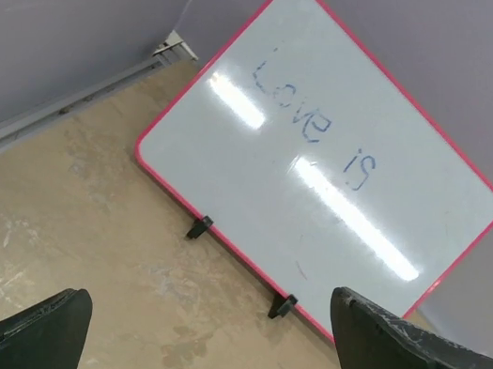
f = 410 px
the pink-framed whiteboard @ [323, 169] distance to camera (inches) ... 20.1
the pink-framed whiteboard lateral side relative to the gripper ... right
